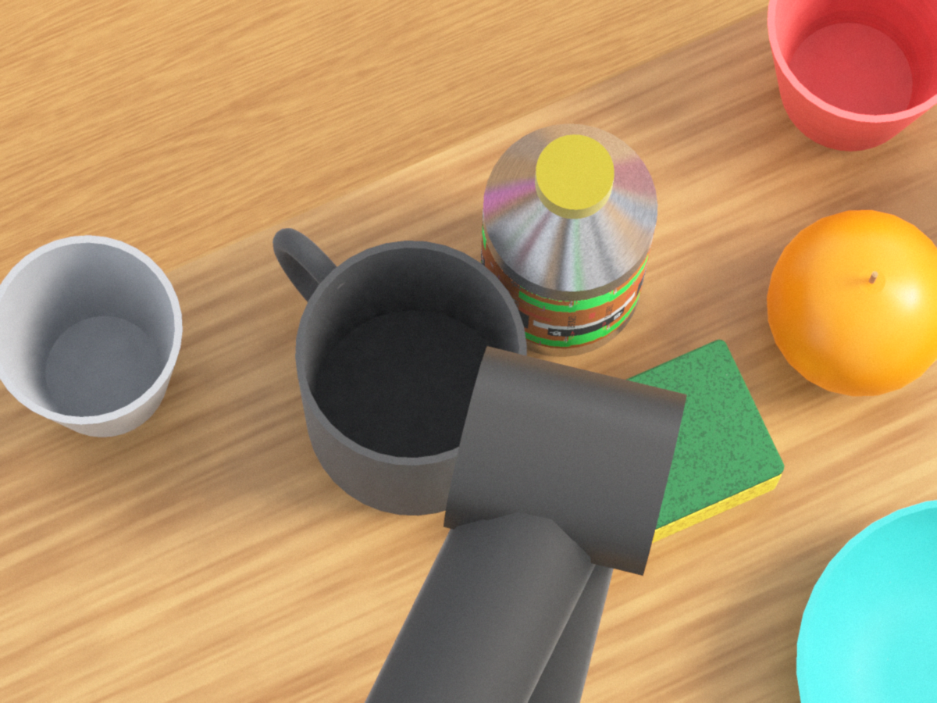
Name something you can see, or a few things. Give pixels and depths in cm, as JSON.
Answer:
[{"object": "mug", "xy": [393, 362], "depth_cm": 139.5}, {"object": "cup", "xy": [89, 334], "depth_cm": 139.7}]

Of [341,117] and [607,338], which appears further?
[341,117]

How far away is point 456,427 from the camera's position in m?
1.389

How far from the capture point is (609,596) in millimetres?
1376

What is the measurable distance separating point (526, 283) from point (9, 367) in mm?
214

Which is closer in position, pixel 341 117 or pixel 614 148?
pixel 614 148

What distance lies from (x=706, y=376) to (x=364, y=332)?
0.488 feet

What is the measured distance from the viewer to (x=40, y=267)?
1.338 m

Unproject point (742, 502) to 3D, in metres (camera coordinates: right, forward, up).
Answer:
(0.115, 1.383, -0.064)

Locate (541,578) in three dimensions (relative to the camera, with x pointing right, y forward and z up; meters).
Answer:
(0.022, 0.982, -0.068)

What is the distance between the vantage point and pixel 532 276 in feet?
4.246

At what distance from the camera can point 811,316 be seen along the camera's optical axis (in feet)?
4.398

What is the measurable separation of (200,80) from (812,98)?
3.215 ft

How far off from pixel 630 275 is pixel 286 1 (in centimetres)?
101.0

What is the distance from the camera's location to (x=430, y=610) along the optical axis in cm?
98.8

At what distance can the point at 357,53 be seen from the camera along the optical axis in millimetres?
2270

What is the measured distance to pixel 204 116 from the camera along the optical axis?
2.258 m

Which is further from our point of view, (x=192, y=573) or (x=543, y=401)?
(x=192, y=573)
